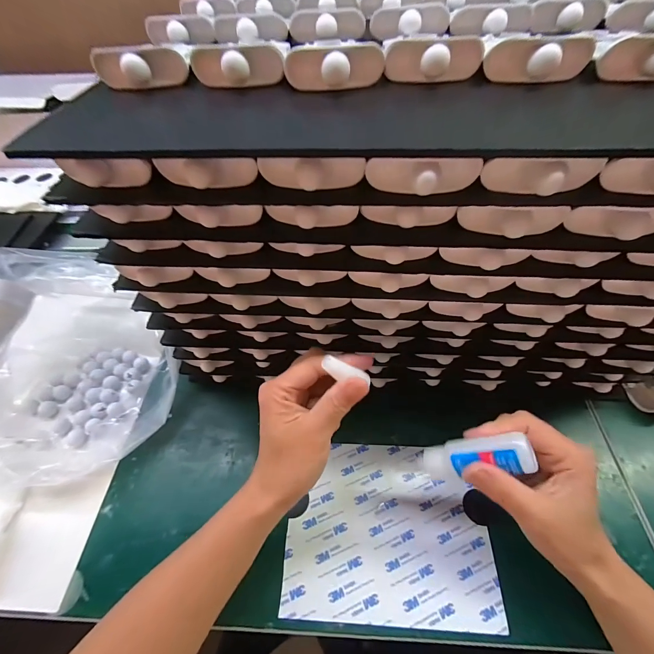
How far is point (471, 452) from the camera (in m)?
0.223
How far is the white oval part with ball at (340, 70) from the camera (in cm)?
19.0
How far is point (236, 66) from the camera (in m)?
0.192
